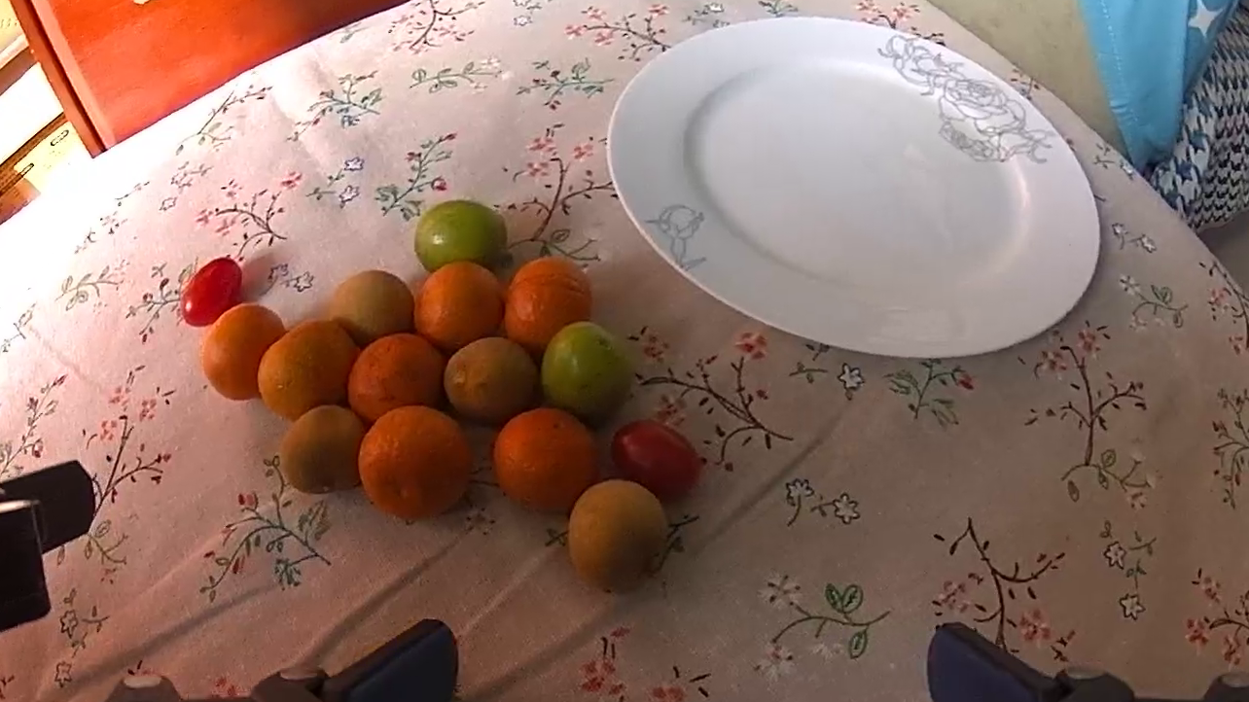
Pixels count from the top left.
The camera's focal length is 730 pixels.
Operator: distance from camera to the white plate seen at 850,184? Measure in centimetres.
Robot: It's 27.0 centimetres away.
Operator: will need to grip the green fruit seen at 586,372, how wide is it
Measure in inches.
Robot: 1.0 inches or so.
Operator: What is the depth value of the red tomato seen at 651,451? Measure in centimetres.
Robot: Approximately 20.4 centimetres.
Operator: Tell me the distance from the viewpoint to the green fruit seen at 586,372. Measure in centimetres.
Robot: About 20.0 centimetres.
